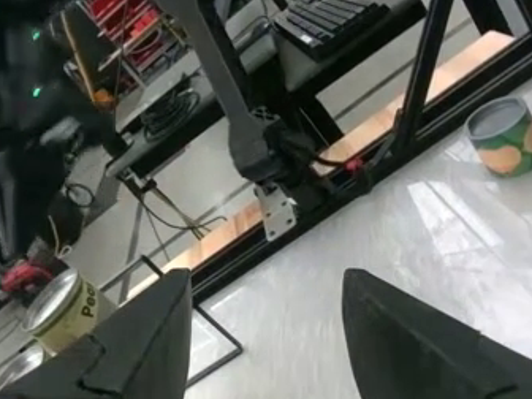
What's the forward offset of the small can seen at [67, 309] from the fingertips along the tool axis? ~26.3 centimetres
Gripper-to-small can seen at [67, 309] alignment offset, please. left by 13.6 centimetres, down by 16.8 centimetres
